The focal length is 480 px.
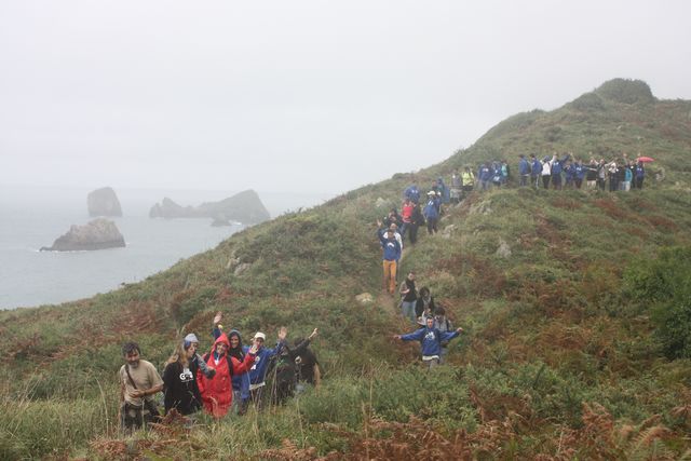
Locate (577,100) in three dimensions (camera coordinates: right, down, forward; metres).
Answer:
(22.43, -12.55, 46.59)

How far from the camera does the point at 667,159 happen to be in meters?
28.4

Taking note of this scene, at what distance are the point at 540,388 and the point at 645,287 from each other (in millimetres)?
5425

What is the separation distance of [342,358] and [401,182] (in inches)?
970

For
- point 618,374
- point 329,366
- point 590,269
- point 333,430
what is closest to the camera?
point 333,430

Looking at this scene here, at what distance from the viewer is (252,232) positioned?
27.2 m

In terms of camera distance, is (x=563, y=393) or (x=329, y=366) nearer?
(x=563, y=393)

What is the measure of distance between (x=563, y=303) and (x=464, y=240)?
19.9 feet

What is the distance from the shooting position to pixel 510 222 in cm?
1784

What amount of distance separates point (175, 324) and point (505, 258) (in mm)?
10851

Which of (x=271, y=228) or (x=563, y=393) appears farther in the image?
(x=271, y=228)

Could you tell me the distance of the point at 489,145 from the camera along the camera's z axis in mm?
36469

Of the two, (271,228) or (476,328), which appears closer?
(476,328)

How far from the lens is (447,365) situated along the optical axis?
29.2ft

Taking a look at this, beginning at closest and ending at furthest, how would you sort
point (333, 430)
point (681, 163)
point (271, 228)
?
point (333, 430), point (271, 228), point (681, 163)

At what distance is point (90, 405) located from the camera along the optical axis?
7711 mm

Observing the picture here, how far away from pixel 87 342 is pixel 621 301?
14.0m

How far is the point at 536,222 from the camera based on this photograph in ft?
58.2

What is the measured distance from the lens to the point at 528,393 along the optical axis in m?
6.66

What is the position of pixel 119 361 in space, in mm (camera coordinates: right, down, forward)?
(-5693, 3288, 12109)

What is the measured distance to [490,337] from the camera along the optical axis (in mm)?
11062

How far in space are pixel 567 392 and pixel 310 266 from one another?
12.4 m

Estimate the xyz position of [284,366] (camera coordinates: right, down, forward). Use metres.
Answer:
(-1.08, 2.40, 8.49)
